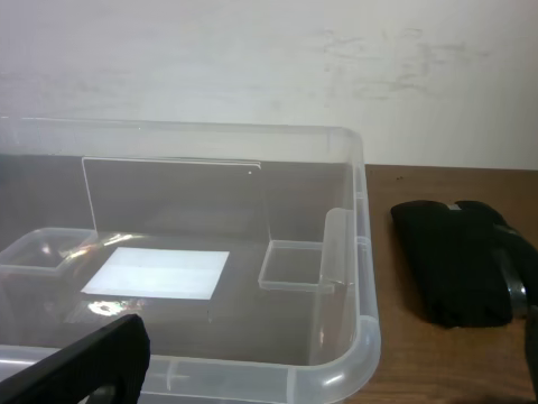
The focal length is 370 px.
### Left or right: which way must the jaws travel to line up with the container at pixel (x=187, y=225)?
left

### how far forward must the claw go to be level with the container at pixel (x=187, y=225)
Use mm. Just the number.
289

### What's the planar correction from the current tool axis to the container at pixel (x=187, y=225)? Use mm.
left 152, then down 124

